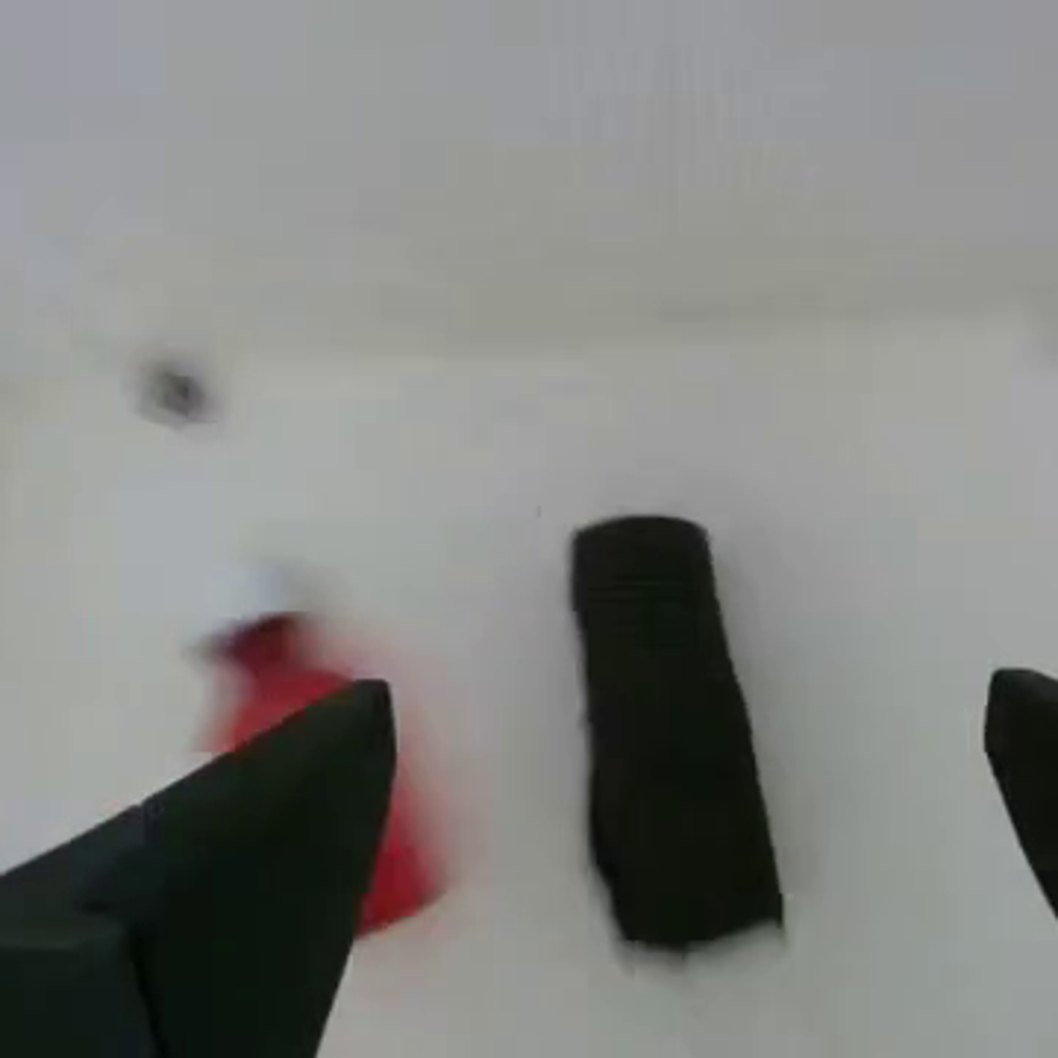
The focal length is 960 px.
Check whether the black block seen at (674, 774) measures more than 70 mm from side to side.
No

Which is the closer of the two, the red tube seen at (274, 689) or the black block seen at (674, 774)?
black block

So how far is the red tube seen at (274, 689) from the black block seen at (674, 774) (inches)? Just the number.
5

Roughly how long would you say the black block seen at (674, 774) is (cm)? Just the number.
11

